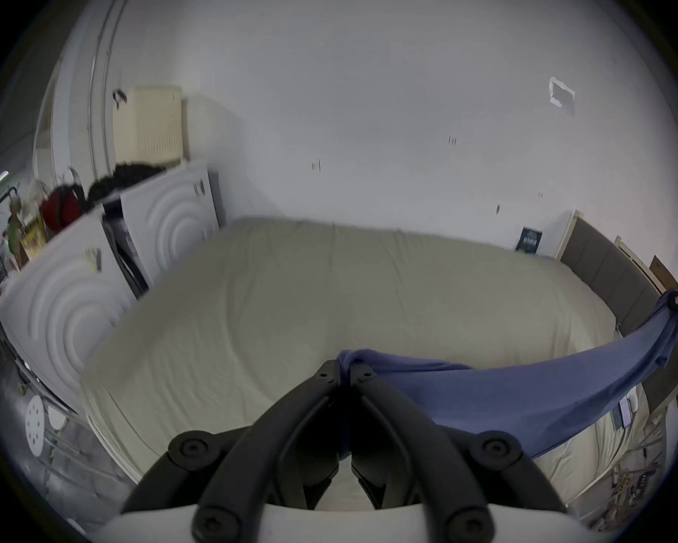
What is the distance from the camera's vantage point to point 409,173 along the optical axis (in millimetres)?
916

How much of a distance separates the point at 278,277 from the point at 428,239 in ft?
2.62

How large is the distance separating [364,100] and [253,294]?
963mm

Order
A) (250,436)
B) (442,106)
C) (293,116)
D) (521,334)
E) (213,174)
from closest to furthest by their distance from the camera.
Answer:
(250,436) → (521,334) → (442,106) → (293,116) → (213,174)

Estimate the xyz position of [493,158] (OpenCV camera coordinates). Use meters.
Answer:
(0.773, -0.564, 0.772)

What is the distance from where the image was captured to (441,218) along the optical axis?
0.99 meters

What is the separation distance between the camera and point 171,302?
0.63 meters

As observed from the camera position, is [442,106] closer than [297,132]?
Yes

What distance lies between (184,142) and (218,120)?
1.105 feet

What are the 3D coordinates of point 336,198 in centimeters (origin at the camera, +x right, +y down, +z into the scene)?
(-1.3, -37.6, 104.8)

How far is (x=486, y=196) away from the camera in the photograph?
0.88 meters

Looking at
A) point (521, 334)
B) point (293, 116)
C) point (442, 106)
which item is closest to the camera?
point (521, 334)

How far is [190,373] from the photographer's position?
1.364 feet

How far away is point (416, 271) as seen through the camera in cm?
83.4

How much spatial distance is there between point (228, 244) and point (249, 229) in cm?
19.3

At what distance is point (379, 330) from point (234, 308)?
458mm

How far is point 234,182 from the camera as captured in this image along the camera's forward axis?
1.08 metres

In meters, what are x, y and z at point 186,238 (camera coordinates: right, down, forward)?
(-0.763, -0.162, 0.873)

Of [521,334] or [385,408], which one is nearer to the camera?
[385,408]

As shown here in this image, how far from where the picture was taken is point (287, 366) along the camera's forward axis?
1.544 ft

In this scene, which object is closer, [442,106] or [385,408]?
[385,408]

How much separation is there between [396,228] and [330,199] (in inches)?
14.95

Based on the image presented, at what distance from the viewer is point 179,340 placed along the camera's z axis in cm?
49.6
